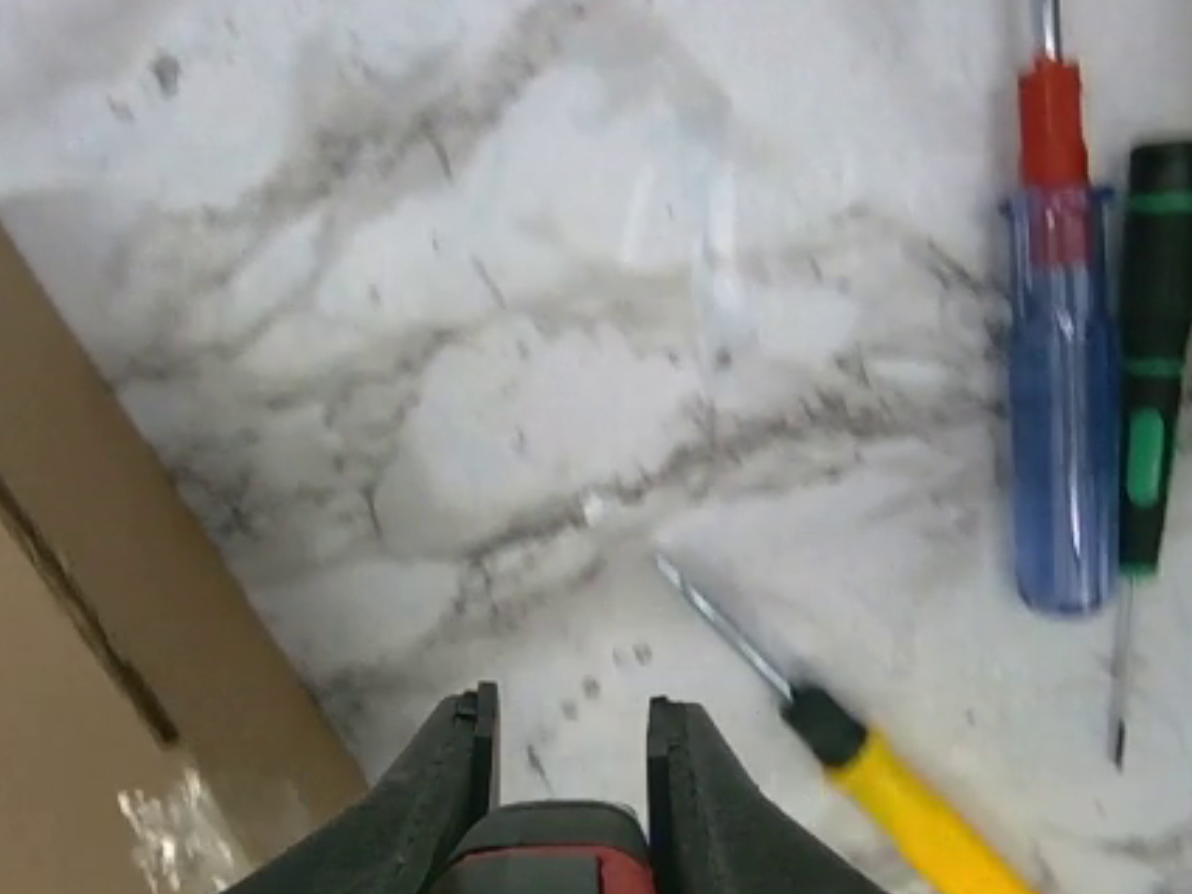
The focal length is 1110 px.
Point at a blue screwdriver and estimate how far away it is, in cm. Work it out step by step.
Pixel: (1064, 338)
Opposite edges: (1014, 259), (1104, 257)
Apparent size = sqrt((1104 - 1014)^2 + (259 - 257)^2) = 90 px
True size ≈ 1.9 cm
Distance = focal length * true size / apparent size = 1110 * 1.9 / 90 = 23.4 cm
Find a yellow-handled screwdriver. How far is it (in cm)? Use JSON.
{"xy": [946, 850], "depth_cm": 26.7}
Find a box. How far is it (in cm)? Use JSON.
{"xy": [1, 659], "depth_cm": 20.5}
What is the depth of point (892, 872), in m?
0.29
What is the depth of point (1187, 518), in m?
0.27
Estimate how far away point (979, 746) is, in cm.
27.8
